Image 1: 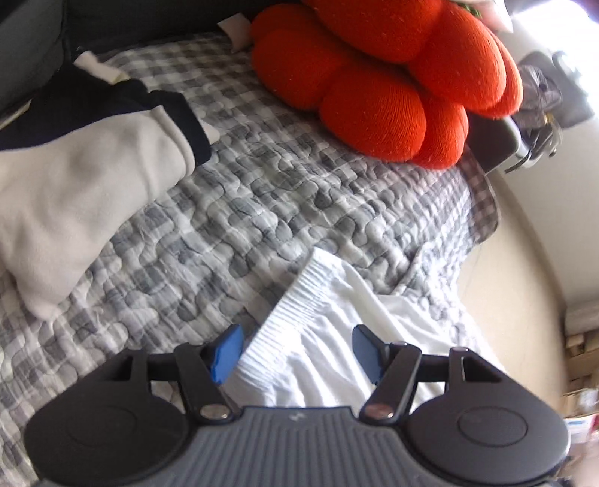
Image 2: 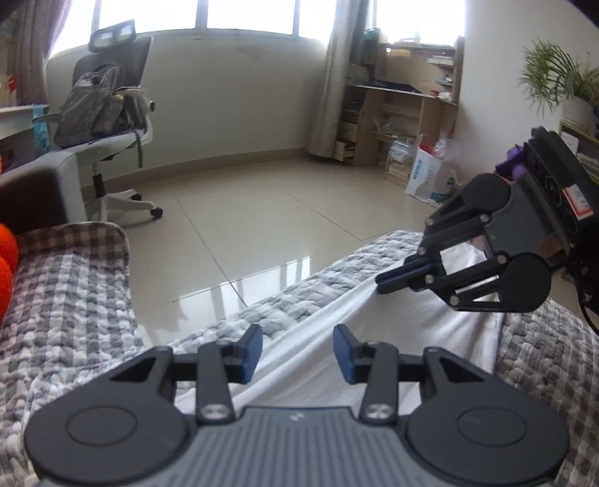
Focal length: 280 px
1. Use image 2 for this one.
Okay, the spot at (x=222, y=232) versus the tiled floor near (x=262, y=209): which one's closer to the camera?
spot at (x=222, y=232)
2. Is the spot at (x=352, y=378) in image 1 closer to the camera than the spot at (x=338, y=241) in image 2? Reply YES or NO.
YES.
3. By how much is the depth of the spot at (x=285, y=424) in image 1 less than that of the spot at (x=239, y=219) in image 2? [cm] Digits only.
125.7
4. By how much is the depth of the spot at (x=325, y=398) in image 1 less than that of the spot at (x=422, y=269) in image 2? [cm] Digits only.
4.4
